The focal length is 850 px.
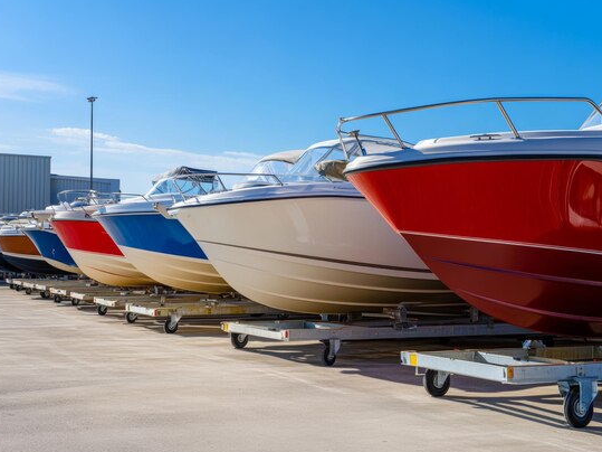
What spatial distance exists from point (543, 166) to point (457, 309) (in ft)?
14.0

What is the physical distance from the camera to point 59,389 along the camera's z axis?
21.1 ft

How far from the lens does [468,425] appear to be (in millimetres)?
5178

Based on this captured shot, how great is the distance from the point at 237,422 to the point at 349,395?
4.09ft

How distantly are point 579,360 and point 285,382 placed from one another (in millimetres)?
2311

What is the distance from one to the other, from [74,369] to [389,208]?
3.23 meters

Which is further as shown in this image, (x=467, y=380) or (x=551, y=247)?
(x=467, y=380)

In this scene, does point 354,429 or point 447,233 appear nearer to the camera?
point 354,429

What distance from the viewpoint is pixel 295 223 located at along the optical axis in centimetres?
823

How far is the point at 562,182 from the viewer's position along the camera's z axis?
18.4 ft

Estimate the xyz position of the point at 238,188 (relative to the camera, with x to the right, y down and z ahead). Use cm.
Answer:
(-71, -42, 965)

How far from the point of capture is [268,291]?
8.83 meters

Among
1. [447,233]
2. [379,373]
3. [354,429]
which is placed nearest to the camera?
[354,429]

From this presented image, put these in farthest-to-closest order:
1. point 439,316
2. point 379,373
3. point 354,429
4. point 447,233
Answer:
point 439,316
point 379,373
point 447,233
point 354,429

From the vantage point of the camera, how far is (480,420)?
17.6ft

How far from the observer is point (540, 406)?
5869 mm

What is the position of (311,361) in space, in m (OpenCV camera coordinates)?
(0.10, 1.33, 8.29)

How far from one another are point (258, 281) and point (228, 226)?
661mm

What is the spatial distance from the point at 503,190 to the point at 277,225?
122 inches

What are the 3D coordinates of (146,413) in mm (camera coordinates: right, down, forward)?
(-1000, 1215, 5533)

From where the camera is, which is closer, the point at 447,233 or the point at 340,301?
the point at 447,233

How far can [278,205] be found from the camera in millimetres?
8280

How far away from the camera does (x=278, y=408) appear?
5.71 metres
